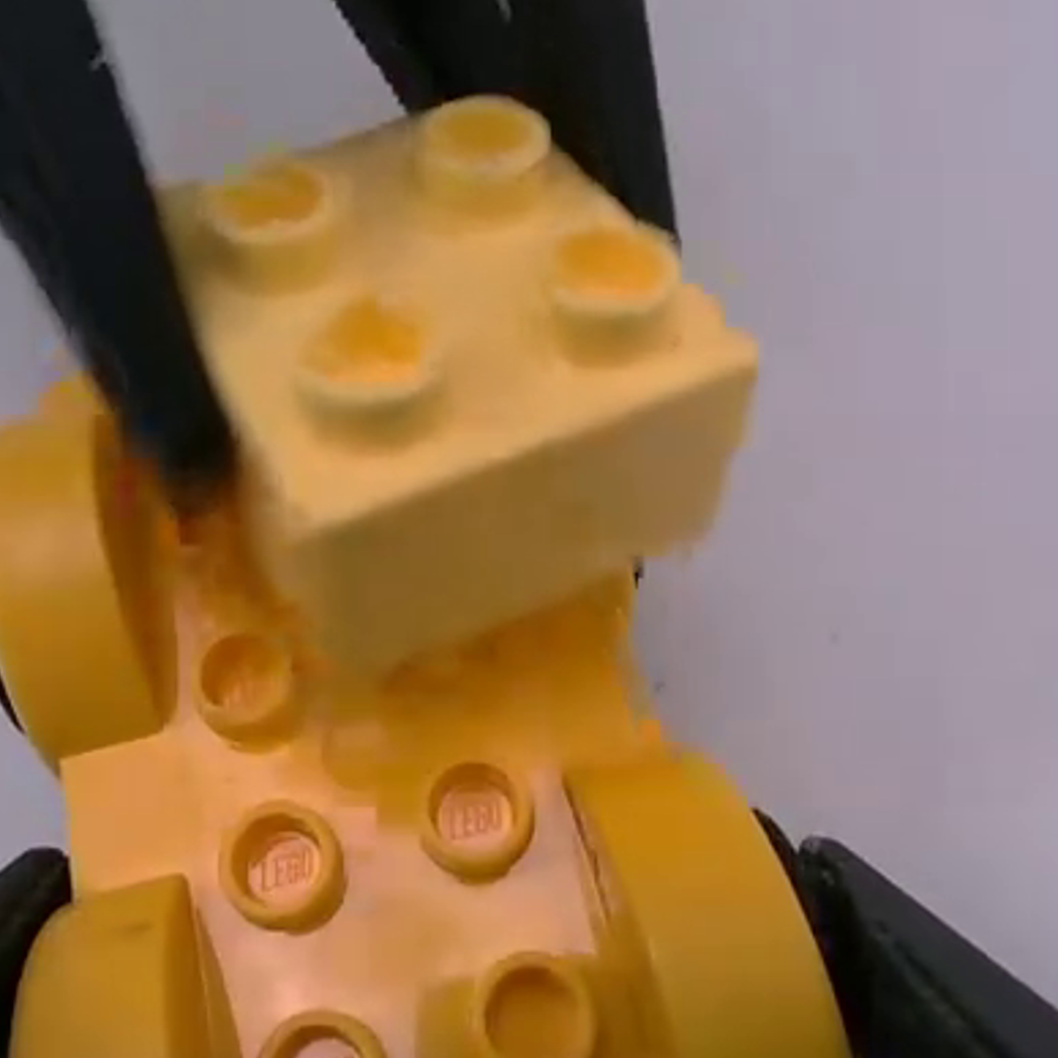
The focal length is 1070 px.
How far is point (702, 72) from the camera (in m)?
0.19
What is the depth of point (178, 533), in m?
0.09
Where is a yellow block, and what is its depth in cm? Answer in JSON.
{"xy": [478, 380], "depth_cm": 6.8}
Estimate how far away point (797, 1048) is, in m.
0.07
